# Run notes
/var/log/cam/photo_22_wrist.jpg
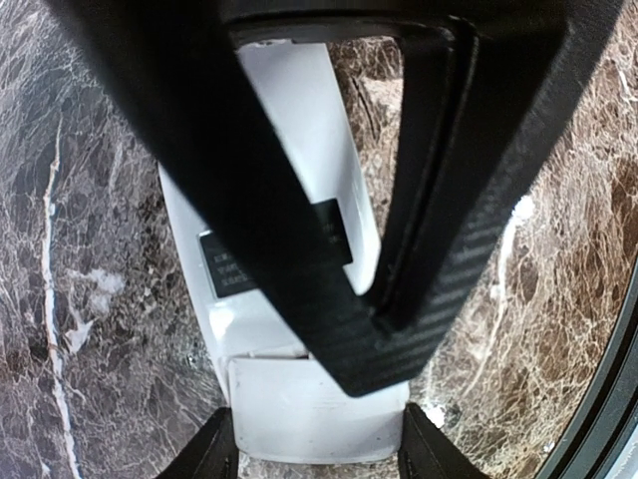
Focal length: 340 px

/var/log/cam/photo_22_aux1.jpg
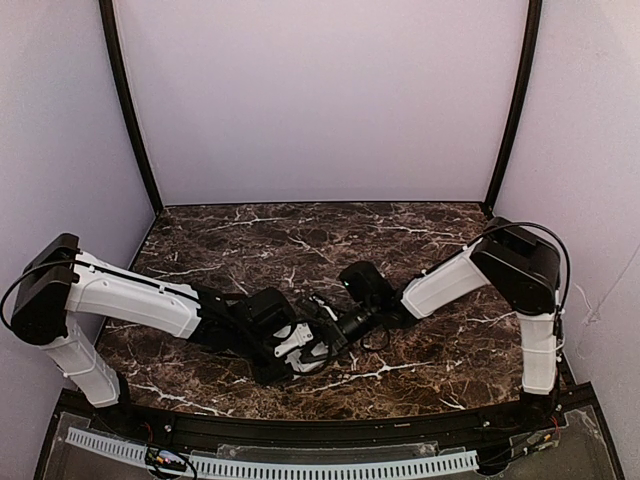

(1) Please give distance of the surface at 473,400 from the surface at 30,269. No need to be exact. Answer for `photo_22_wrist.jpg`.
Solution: 181 mm.
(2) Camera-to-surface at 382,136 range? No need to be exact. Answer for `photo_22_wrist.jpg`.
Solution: 102 mm.
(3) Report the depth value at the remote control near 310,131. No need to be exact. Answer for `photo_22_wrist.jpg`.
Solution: 95 mm.
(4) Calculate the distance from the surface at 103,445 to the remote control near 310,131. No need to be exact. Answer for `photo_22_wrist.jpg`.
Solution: 151 mm.
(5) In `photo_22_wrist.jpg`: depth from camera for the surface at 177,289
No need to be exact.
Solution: 107 mm.
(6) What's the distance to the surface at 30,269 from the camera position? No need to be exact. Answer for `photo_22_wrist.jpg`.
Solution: 109 mm.
